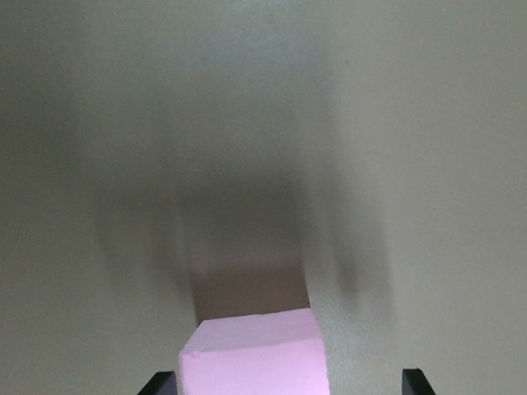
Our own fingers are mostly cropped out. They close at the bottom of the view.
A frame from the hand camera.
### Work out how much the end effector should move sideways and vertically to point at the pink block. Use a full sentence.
For a straight-on approach to the pink block, shift the end effector 15 mm to the left and 2 mm down.

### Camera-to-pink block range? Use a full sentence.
The pink block has a depth from the camera of 164 mm.

